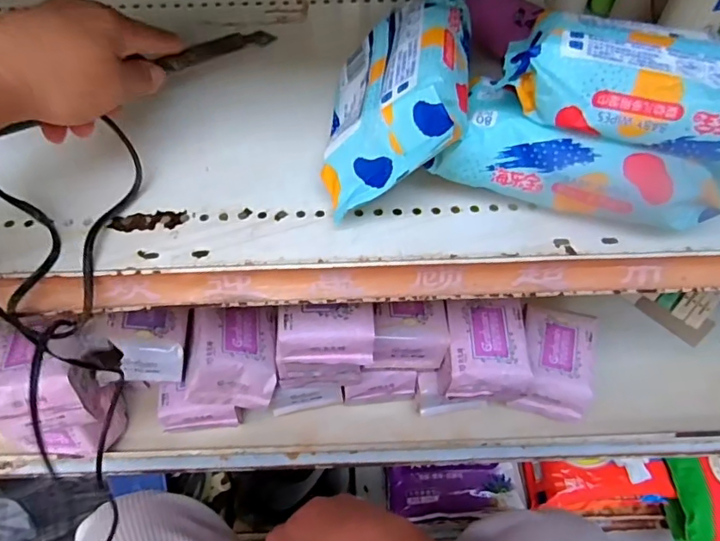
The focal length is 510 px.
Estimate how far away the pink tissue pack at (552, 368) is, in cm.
56.2
